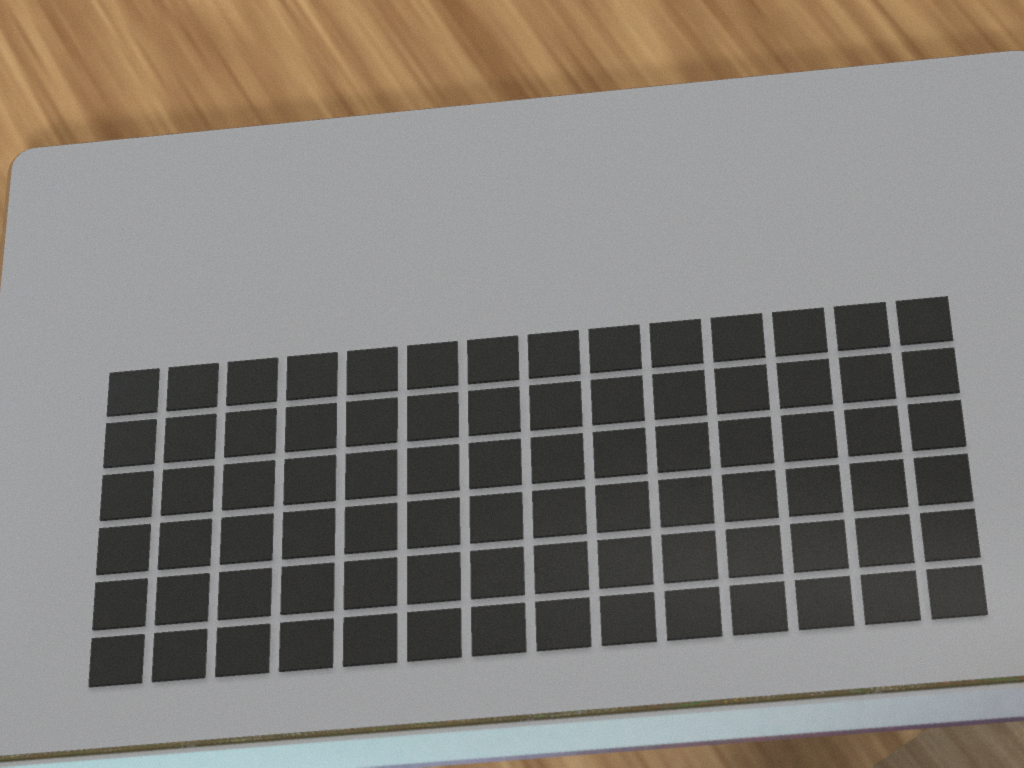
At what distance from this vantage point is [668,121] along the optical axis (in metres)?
0.944

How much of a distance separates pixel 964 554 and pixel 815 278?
4.28 inches

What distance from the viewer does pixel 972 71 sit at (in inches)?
36.95

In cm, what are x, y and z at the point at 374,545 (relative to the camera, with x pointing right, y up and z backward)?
(-4.1, -4.8, -86.9)

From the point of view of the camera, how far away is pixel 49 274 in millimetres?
943

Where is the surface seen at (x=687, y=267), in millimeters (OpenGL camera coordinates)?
(55, 37, -911)

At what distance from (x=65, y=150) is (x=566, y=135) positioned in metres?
0.169

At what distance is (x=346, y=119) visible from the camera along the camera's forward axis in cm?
96.2

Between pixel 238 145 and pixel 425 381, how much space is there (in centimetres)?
11.9

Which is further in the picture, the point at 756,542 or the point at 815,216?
the point at 815,216

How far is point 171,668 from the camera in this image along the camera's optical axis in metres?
0.855

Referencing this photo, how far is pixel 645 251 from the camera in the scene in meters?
0.916

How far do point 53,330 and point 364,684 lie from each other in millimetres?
170

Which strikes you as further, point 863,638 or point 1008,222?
point 1008,222

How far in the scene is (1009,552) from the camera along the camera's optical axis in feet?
2.758

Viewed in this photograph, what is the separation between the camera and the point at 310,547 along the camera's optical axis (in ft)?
2.859

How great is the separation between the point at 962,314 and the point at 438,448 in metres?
0.165

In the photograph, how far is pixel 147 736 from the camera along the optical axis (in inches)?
33.25

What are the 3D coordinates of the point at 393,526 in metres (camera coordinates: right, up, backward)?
(-0.036, -0.043, -0.872)

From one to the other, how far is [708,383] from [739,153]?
88mm
